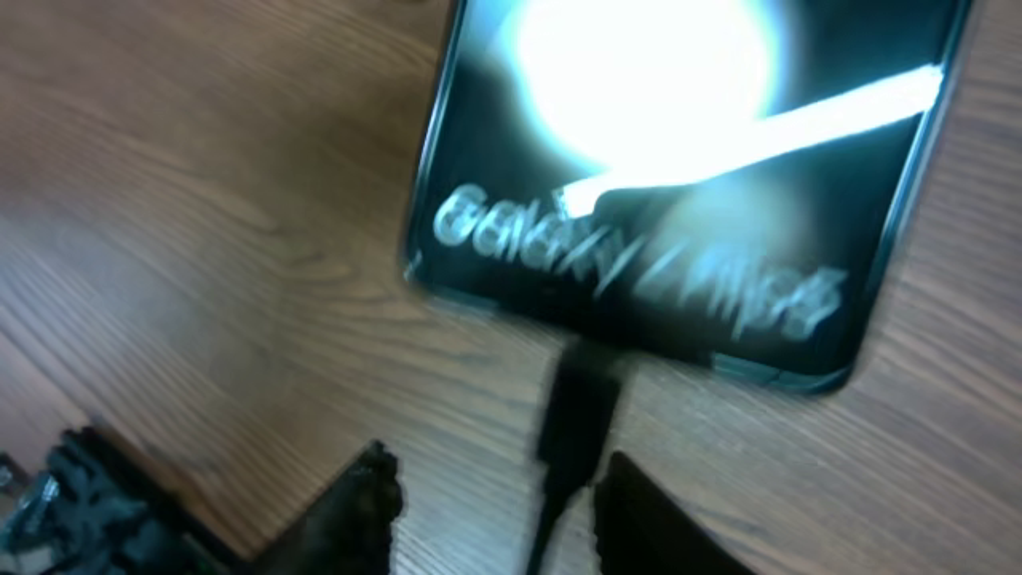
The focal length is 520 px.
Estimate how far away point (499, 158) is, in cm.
7.7
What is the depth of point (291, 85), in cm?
38.4
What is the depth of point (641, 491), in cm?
7.5
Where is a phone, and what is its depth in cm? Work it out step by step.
Location: (679, 142)
Edge pixels: (435, 99), (913, 202)
Apparent size = sqrt((913 - 435)^2 + (202 - 99)^2) = 489 px
True size ≈ 6.7 cm
Depth = focal length * true size / apparent size = 520 * 6.7 / 489 = 7.1 cm
